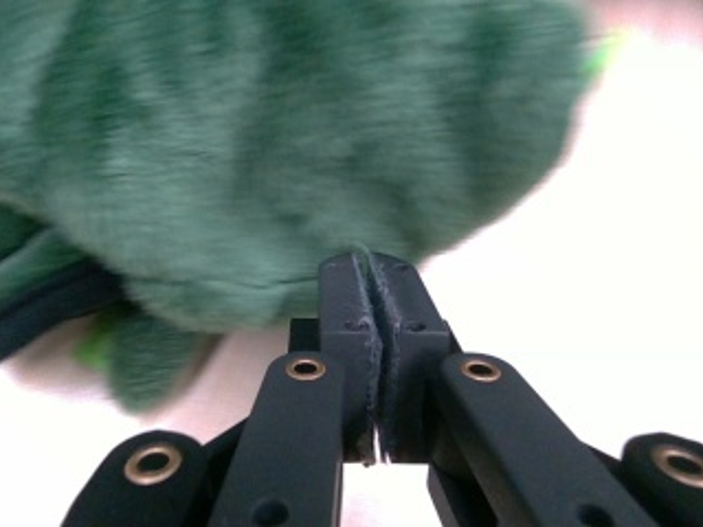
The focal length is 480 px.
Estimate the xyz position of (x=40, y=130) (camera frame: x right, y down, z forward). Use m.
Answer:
(-0.068, -0.029, 0.100)

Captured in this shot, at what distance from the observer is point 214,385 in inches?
4.92

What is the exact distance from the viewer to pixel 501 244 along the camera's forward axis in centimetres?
16.3

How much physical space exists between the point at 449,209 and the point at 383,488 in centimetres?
7.4

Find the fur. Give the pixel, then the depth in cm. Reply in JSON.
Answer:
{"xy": [240, 141], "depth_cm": 11.2}

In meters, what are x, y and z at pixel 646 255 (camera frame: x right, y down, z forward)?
(0.104, -0.003, 0.174)

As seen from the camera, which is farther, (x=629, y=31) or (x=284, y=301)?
(x=629, y=31)

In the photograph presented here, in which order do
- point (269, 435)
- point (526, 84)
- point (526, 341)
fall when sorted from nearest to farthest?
point (269, 435)
point (526, 84)
point (526, 341)

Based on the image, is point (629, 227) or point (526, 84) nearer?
point (526, 84)

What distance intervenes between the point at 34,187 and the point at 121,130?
0.075ft

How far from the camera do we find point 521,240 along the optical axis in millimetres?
165

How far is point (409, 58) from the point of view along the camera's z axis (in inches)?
4.03

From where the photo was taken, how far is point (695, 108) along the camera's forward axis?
0.212 m

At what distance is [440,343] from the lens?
0.253ft

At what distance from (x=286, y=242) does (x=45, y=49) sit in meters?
0.069

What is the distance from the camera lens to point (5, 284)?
0.339ft

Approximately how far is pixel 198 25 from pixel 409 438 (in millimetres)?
98

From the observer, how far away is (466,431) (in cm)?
6.1
